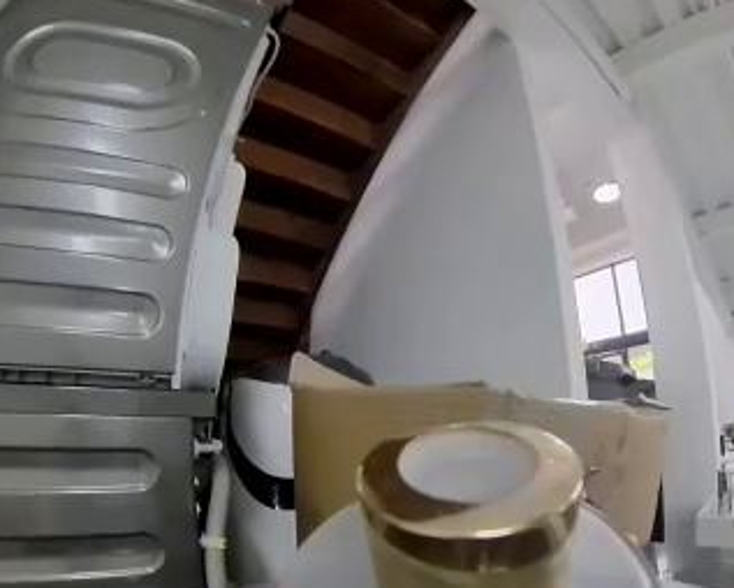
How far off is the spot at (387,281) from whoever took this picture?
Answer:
Estimated at 1.649 metres.
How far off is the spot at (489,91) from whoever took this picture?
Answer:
Estimated at 1.354 metres.
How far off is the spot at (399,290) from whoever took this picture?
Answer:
Estimated at 1.553 metres.
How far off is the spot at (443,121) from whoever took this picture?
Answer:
Estimated at 1.578 metres.
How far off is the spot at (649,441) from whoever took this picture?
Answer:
Estimated at 0.404 metres.
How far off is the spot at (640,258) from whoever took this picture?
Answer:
Estimated at 1.389 metres.
